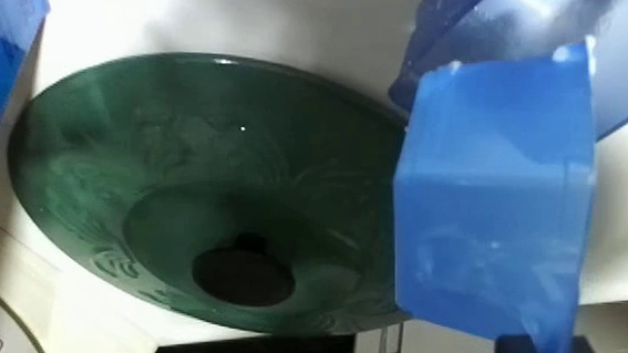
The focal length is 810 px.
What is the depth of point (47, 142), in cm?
36.9
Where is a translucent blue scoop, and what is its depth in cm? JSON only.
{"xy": [492, 189], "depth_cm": 15.5}
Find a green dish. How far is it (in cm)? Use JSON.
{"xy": [202, 164], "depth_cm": 36.1}
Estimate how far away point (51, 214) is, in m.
0.421
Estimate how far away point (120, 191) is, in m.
0.383
